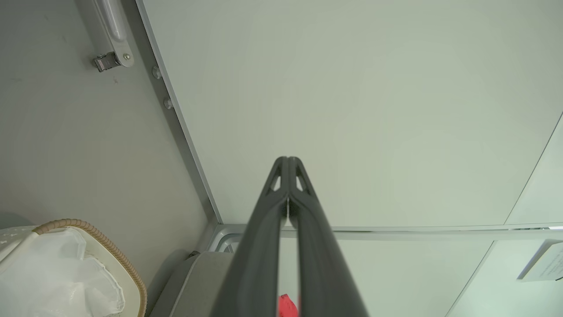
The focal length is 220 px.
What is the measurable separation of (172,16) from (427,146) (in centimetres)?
74.5

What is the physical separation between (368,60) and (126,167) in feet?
2.11

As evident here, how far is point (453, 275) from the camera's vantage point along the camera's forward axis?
873 millimetres

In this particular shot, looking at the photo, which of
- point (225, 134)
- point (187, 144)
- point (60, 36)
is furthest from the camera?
point (187, 144)

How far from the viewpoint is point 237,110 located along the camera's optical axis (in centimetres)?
61.9

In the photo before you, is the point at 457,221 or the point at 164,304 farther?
the point at 457,221

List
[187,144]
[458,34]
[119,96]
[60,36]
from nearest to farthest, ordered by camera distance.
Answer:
[60,36] → [458,34] → [119,96] → [187,144]

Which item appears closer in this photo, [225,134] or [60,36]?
[60,36]

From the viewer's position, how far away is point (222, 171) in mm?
763

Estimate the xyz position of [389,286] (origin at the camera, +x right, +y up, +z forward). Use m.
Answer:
(0.494, -0.617, 0.960)

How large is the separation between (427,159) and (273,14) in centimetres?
57.9

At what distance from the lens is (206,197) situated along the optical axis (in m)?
0.90

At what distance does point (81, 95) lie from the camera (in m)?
0.42

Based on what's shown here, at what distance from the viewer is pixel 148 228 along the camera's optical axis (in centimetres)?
57.7

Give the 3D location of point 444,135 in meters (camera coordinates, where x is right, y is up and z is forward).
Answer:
(0.444, 0.045, 0.575)

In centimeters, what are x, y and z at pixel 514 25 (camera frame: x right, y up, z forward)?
(47.7, 25.9, 40.5)

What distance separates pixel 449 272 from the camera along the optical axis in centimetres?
86.5

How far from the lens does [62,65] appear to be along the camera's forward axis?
386 millimetres

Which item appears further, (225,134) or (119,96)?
(225,134)

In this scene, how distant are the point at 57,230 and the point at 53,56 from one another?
0.32 meters

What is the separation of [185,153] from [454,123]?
0.83 m

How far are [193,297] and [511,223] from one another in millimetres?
970

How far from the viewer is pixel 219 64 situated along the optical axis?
548 millimetres
